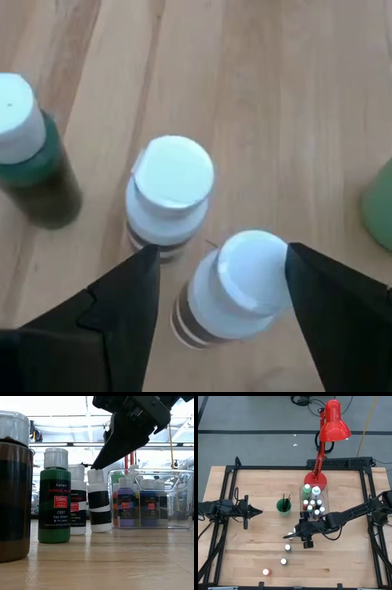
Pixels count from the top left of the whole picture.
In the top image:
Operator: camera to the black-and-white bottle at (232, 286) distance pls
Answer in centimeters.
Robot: 9.9 centimeters
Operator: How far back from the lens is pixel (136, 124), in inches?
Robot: 8.4 inches
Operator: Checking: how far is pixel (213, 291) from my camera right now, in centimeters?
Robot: 10.5 centimeters
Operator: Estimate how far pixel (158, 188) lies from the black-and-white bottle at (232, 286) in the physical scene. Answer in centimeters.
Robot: 3.7 centimeters
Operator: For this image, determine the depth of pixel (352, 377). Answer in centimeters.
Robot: 7.1 centimeters
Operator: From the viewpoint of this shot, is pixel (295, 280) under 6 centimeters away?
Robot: no
